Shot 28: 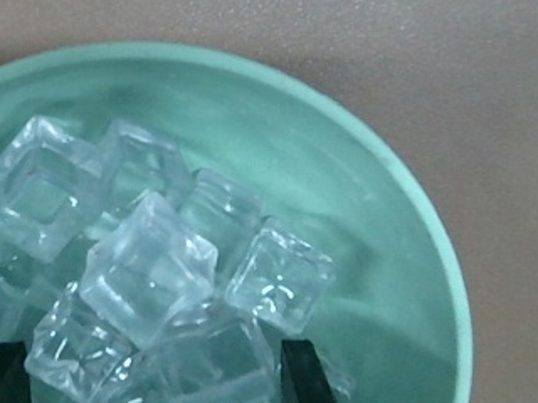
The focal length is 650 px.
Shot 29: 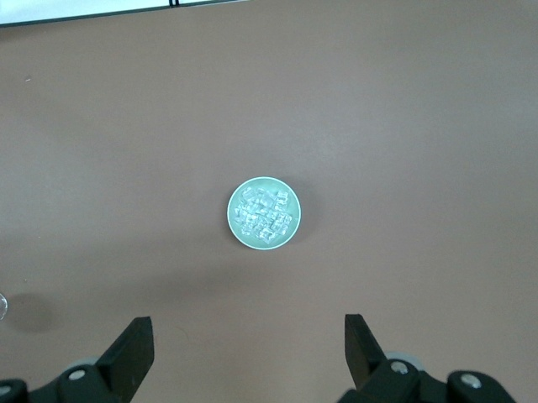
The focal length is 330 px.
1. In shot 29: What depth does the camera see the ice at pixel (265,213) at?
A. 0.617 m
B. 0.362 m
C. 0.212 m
A. 0.617 m
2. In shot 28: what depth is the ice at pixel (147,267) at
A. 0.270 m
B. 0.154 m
B. 0.154 m
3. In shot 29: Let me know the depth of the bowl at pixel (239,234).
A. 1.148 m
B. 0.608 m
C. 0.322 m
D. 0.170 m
B. 0.608 m
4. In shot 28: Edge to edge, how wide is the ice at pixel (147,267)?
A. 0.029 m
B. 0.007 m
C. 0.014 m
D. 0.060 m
A. 0.029 m
